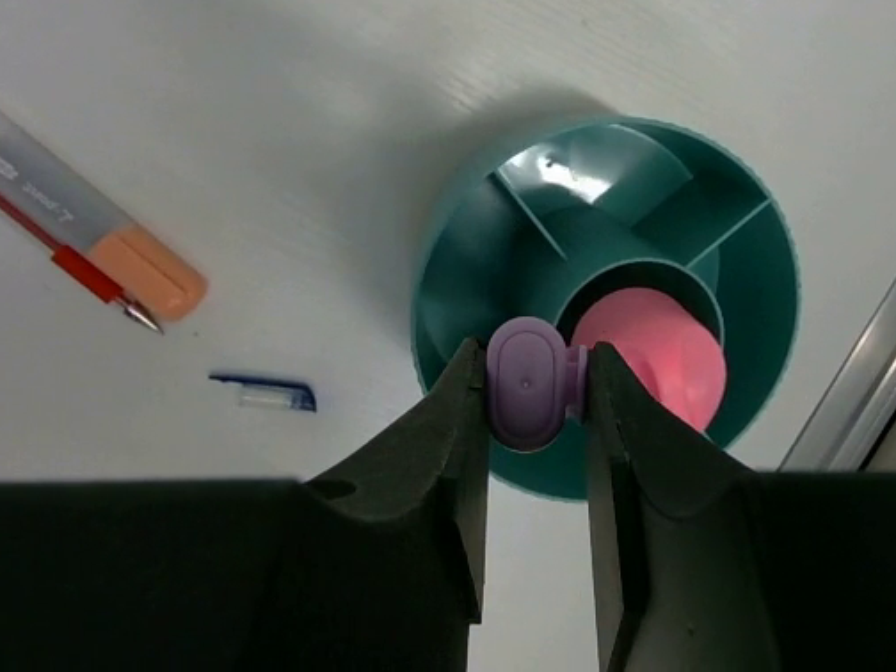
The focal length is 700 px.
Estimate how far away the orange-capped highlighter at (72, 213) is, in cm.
30.5
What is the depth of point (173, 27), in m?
0.29
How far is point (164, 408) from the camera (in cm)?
32.6
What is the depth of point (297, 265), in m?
0.32
